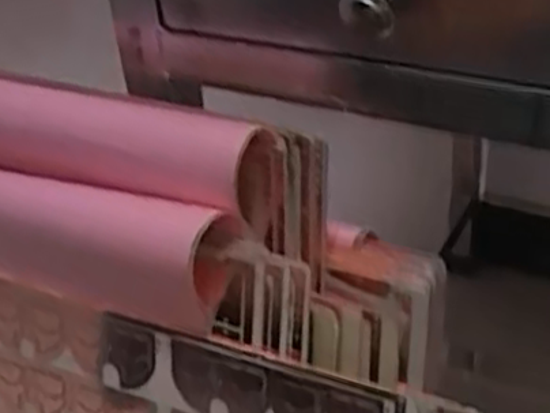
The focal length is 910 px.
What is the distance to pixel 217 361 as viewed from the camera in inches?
18.34

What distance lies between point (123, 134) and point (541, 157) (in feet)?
2.380

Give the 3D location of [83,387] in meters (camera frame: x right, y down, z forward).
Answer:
(-0.107, 0.102, 0.515)

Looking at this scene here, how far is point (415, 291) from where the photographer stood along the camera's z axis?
0.463 m

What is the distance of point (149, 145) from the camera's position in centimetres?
44.4

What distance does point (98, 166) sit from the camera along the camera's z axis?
45.9 centimetres

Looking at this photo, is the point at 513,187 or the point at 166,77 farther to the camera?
the point at 513,187

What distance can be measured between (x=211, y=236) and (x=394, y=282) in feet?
0.321

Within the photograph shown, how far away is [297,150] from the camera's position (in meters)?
0.449

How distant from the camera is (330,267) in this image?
0.478 meters

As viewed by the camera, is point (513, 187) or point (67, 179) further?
point (513, 187)

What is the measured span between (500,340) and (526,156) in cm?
23.0

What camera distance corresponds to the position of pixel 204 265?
0.448 m

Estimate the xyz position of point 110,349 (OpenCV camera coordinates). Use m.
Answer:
(-0.089, 0.077, 0.495)

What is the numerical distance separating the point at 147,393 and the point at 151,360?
0.022 meters

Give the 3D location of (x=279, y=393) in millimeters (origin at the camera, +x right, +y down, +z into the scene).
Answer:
(2, 92, 451)

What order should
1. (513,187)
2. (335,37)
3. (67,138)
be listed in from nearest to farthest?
(335,37) → (67,138) → (513,187)

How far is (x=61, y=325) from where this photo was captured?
1.656ft

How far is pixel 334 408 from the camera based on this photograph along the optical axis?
0.439 metres

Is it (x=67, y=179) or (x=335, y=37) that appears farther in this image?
(x=67, y=179)

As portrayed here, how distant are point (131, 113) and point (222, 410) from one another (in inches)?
6.28

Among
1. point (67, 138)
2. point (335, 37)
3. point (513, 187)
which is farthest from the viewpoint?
point (513, 187)

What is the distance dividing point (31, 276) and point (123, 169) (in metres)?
0.096
